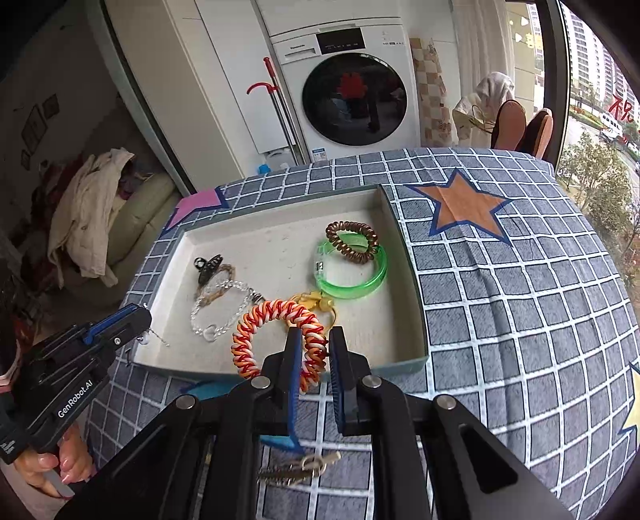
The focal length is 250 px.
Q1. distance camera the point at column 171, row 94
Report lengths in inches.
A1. 25 in.

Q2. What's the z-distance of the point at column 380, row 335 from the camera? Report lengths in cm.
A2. 20 cm.

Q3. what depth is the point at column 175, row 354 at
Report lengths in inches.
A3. 9 in.

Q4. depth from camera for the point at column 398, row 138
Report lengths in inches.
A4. 41 in.

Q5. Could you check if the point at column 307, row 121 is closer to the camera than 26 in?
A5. No.

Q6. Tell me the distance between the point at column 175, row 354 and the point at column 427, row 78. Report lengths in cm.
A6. 138 cm.

